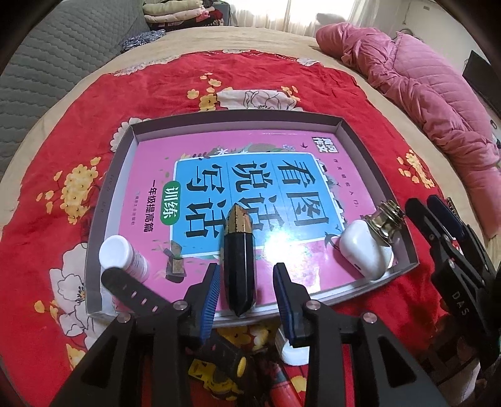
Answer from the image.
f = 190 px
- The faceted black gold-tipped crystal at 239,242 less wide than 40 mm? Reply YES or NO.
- YES
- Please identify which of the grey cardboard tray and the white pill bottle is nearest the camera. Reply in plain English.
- The white pill bottle.
